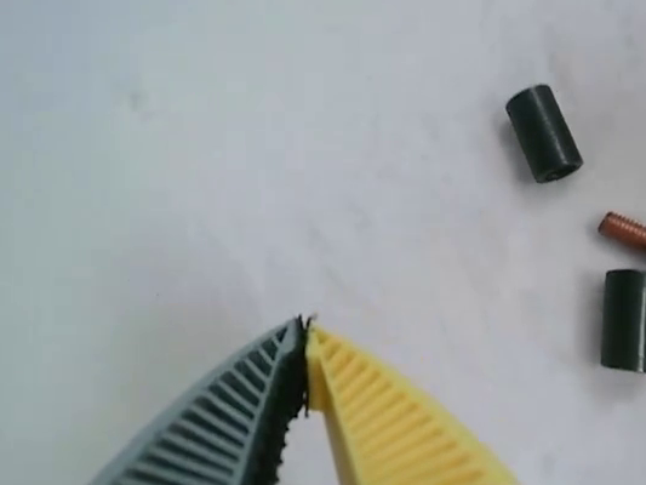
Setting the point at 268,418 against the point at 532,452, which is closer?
the point at 268,418

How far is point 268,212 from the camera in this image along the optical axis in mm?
266

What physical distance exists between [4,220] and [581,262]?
0.328m

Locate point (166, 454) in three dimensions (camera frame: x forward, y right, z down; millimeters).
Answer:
(89, -25, 34)

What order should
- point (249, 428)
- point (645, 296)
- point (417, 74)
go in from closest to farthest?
point (249, 428) < point (645, 296) < point (417, 74)

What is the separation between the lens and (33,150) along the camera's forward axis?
1.166ft

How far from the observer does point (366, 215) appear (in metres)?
0.245

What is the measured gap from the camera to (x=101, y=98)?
342 mm

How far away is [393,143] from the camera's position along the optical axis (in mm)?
250

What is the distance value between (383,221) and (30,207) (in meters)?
0.227

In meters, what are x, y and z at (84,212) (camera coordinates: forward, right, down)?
(0.319, -0.136, -0.017)

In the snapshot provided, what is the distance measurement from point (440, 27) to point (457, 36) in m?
0.011

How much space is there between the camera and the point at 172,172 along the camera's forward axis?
300 millimetres

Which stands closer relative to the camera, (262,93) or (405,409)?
(405,409)

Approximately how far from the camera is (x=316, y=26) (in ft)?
0.949

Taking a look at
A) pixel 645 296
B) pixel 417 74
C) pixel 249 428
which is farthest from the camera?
pixel 417 74

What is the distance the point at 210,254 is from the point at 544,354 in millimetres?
160

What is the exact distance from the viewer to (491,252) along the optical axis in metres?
0.219

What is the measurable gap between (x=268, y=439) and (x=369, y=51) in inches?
8.58

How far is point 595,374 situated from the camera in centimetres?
19.5

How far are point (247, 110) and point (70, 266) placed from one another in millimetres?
132

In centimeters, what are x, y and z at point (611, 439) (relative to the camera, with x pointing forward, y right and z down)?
(18.7, 10.1, 6.9)

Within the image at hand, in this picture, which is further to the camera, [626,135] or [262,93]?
[262,93]
